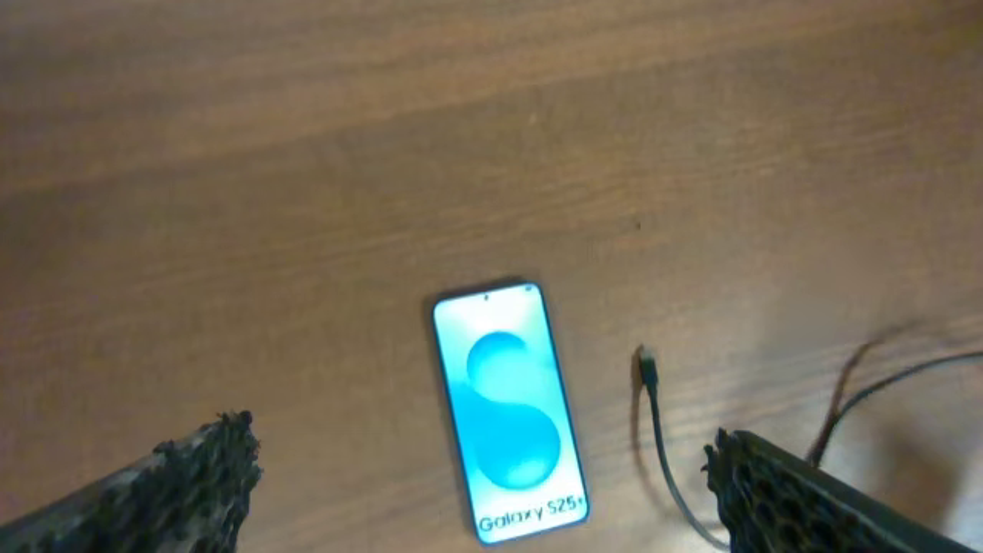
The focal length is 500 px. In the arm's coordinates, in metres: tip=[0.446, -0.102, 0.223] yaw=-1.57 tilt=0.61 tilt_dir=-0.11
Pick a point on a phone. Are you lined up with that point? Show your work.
Phone: at (510, 412)
Spot straight below the gripper: (462, 381)
Error right in the image ≈ 0.032 m
Error up in the image ≈ -0.020 m
Image right, in the arm's axes = (cos(yaw), sin(yaw)) = (cos(-1.57), sin(-1.57)) = (0.001, -1.000)
Image up, in the arm's axes = (-sin(yaw), cos(yaw)) = (1.000, 0.001)
Move = error right × image right + error up × image up = 0.032 × (0.001, -1.000) + (-0.020) × (1.000, 0.001) = (-0.020, -0.032) m
New position = tip + move = (0.446, -0.102) + (-0.020, -0.032) = (0.426, -0.134) m
Length of the move = √((-0.020)² + (-0.032)²) = 0.038 m
Lined up (within 0.02 m)? 0.038 ≥ 0.02, so no
